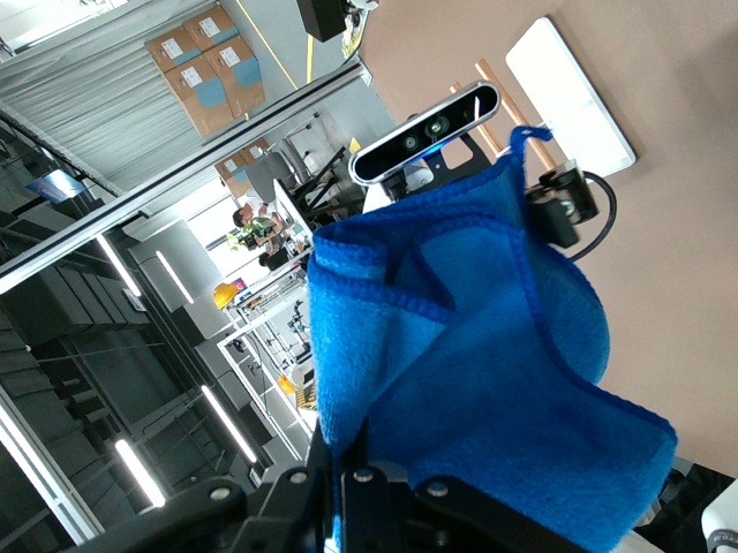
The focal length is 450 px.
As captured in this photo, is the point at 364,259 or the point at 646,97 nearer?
the point at 364,259

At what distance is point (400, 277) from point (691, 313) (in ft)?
2.24

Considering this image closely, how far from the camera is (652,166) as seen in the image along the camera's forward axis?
1.861 feet

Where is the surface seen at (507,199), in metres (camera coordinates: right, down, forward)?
(0.055, -0.032, 0.179)

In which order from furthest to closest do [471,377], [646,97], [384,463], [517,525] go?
[646,97] → [471,377] → [384,463] → [517,525]

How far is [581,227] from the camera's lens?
0.71 meters

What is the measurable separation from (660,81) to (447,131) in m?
0.35

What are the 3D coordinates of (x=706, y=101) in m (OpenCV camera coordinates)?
(0.352, -0.186, 0.466)

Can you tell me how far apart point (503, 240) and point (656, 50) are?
0.47 m

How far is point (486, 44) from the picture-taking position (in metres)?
0.69

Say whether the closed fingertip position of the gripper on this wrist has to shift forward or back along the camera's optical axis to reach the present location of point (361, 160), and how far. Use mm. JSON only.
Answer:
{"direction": "forward", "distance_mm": 149}

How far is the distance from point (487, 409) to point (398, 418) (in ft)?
0.11

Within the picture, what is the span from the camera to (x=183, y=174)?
101.9 centimetres

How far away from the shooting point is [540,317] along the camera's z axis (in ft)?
0.55

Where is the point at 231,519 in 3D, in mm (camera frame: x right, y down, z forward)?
(-34, 58, 106)

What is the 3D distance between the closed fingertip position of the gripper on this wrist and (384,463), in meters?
0.03

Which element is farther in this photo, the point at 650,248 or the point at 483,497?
the point at 650,248

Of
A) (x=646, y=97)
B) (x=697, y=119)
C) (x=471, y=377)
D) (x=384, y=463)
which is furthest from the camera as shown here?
(x=646, y=97)

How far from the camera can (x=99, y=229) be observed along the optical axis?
1.00 meters

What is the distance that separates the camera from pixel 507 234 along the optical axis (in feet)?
0.54

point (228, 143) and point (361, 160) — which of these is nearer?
point (361, 160)

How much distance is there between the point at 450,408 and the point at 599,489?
0.05 meters

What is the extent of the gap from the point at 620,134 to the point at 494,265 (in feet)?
1.74

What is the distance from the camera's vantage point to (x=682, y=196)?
55.6cm

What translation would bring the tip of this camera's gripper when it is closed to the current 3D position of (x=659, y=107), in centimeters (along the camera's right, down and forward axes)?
(34.6, -25.9, 35.1)

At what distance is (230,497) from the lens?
0.354ft

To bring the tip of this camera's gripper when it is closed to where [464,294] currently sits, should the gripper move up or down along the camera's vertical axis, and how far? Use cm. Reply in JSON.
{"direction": "up", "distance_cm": 5.4}
